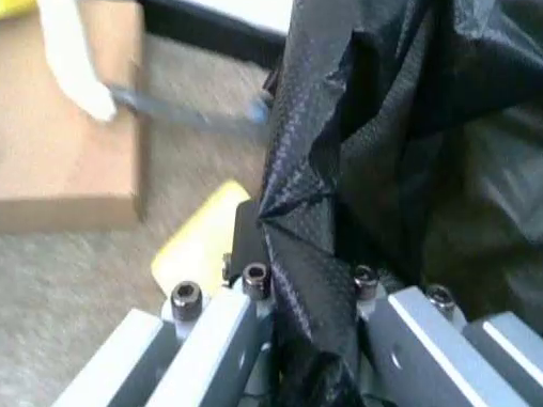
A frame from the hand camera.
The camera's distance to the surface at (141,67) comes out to 14.8 inches.
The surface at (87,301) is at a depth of 12.4 inches.
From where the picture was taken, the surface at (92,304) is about 12.5 inches away.
